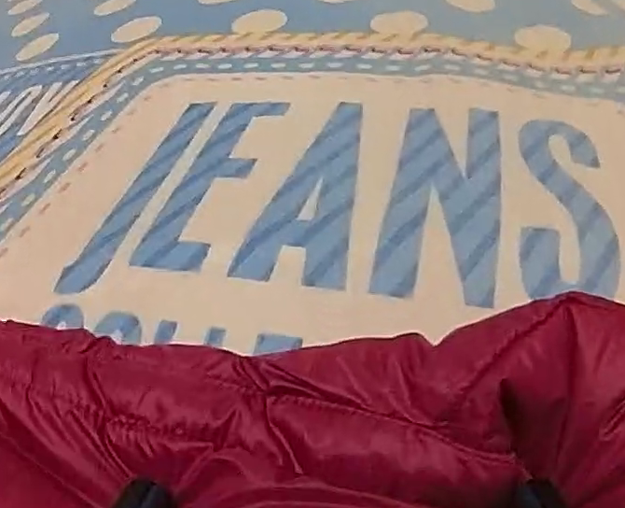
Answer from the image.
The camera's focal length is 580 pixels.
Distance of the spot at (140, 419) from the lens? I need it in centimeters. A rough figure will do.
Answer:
13 centimeters
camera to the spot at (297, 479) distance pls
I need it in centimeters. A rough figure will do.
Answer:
11 centimeters
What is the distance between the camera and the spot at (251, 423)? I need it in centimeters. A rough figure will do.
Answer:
12 centimeters
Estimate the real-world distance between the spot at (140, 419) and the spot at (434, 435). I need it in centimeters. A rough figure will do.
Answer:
7 centimeters
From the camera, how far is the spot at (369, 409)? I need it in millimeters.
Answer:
122 millimeters
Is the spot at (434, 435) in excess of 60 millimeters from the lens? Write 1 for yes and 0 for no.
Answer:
1
